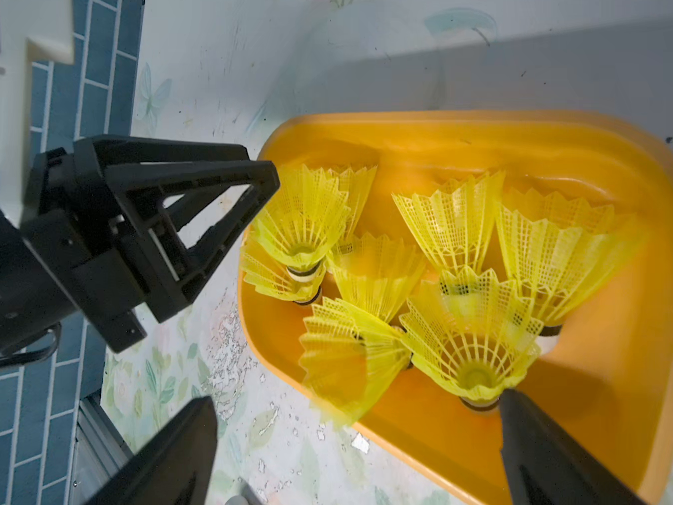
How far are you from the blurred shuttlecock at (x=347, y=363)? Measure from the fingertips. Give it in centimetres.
12.3 cm
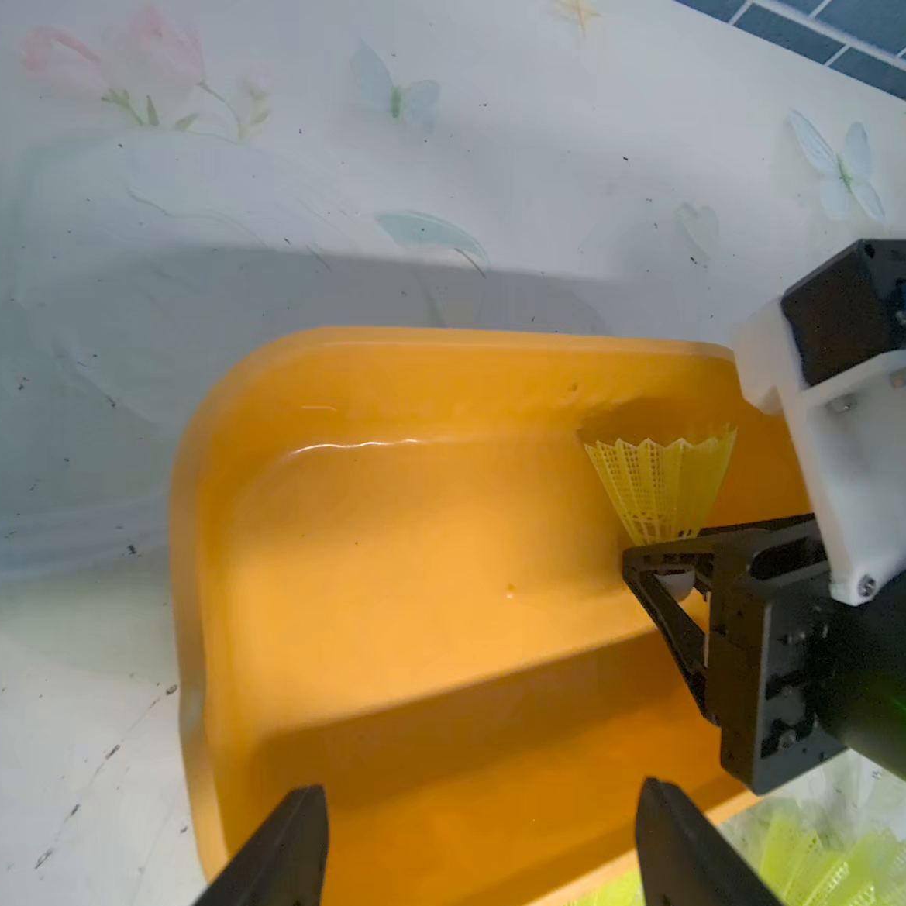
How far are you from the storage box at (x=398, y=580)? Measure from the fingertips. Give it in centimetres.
11.8 cm
